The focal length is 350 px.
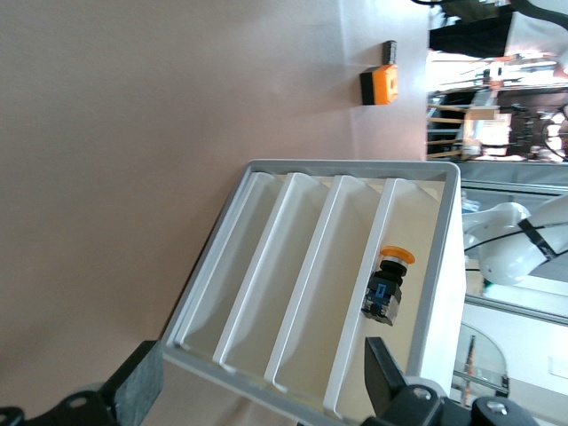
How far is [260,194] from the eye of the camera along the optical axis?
0.50 meters

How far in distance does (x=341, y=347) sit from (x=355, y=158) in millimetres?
608

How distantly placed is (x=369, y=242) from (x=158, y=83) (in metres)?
0.28

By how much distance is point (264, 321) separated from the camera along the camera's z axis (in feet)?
1.32

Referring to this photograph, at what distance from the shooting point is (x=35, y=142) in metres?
0.28

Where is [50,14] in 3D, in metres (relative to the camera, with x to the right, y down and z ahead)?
(-0.196, -0.167, 0.282)

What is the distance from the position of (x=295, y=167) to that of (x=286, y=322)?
0.20 m

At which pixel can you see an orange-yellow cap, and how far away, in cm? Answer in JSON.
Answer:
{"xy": [398, 255], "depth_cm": 37.2}

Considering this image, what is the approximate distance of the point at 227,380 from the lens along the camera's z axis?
35.4 centimetres

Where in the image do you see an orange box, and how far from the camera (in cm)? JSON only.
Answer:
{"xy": [379, 86], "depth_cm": 79.5}

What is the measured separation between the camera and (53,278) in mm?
309

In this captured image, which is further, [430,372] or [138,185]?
[138,185]

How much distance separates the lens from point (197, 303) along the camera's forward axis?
0.43m

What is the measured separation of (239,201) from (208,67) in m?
0.18

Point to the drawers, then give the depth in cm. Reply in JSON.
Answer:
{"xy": [262, 382], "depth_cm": 34.5}

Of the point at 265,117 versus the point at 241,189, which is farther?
the point at 265,117

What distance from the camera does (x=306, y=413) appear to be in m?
0.31

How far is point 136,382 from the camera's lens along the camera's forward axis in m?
0.12

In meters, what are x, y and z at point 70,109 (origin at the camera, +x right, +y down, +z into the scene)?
(-0.192, -0.095, 0.303)

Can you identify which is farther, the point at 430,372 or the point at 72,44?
the point at 430,372
